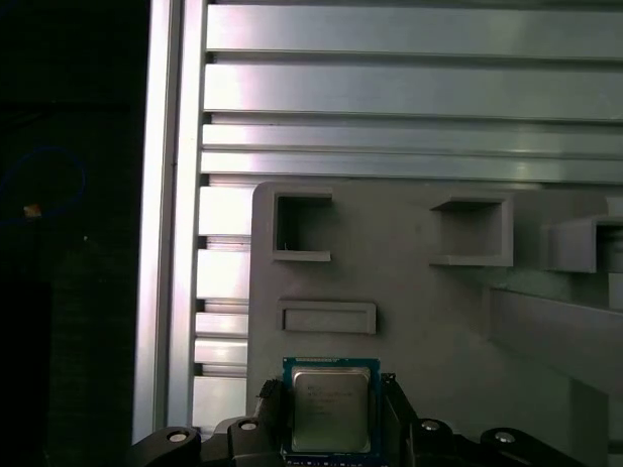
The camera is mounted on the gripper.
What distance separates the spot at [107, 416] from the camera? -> 1.074 m
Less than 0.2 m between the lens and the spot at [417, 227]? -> nope
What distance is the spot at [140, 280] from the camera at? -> 0.250 m
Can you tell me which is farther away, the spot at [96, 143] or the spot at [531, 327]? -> the spot at [96, 143]
